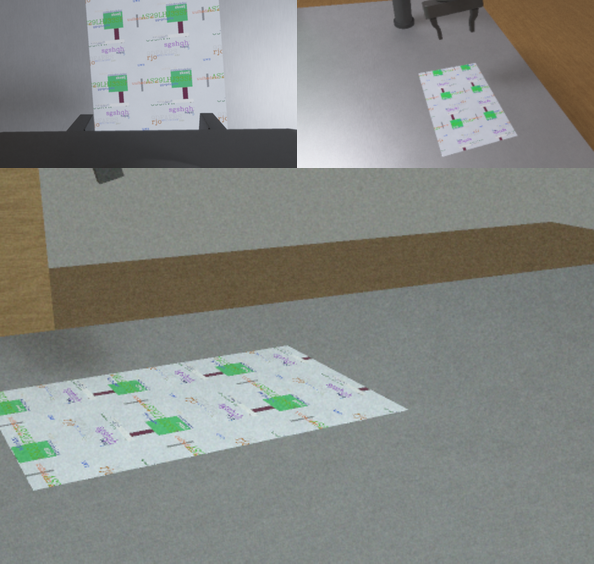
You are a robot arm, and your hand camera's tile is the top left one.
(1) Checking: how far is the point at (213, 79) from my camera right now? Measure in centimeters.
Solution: That's 33.7 centimeters.
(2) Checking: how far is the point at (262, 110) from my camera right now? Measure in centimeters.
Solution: That's 32.8 centimeters.
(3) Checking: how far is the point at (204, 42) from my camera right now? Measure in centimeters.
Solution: That's 33.8 centimeters.
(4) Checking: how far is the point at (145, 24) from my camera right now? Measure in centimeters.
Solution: That's 34.9 centimeters.
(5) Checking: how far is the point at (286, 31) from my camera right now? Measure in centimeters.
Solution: That's 32.2 centimeters.
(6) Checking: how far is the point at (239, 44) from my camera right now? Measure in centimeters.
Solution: That's 33.1 centimeters.
